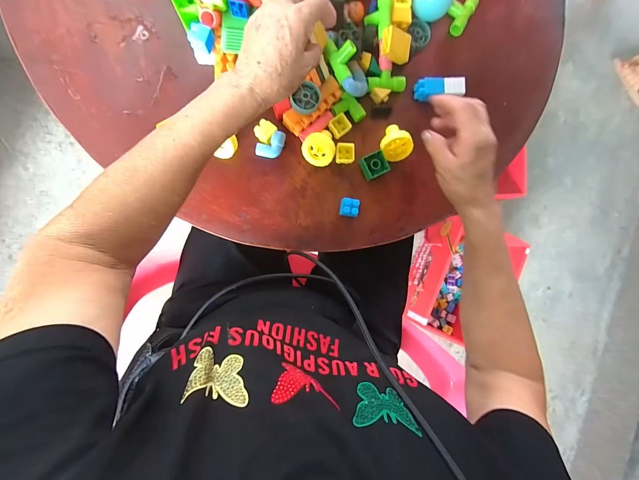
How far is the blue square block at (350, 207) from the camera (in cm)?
39.5
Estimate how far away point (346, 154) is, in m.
0.389
